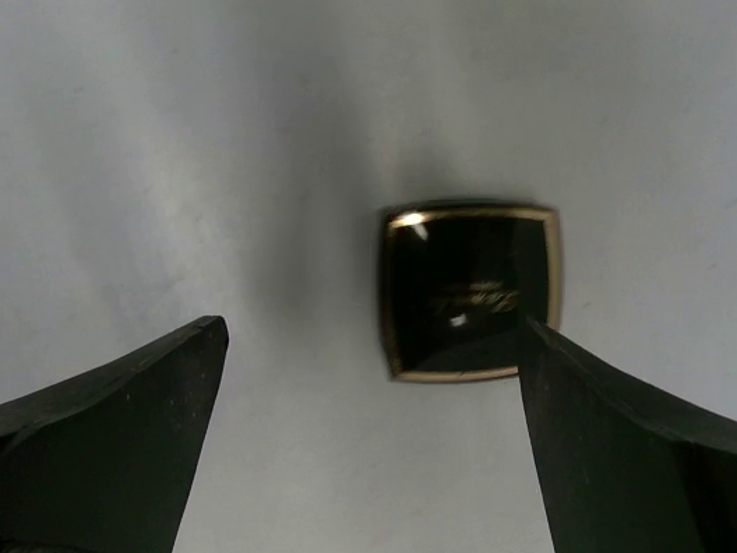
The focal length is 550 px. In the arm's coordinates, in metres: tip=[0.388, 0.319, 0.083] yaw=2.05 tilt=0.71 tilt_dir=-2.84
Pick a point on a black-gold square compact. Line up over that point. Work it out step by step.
Black-gold square compact: pixel (473, 289)
Going straight down, the gripper lands at: (352, 282)
Error right in the image ≈ 0.041 m
Error up in the image ≈ 0.000 m
Image right, in the arm's axes = (cos(yaw), sin(yaw)) = (cos(2.05), sin(2.05)) = (-0.461, 0.887)
Image up, in the arm's axes = (-sin(yaw), cos(yaw)) = (-0.887, -0.461)
Move = error right × image right + error up × image up = 0.041 × (-0.461, 0.887) + 0.000 × (-0.887, -0.461) = (-0.019, 0.036) m
New position = tip + move = (0.388, 0.319) + (-0.019, 0.036) = (0.369, 0.355) m
Length of the move = √((-0.019)² + 0.036²) = 0.041 m
Lined up to begin with (within 0.02 m)? 0.041 ≥ 0.02, so no
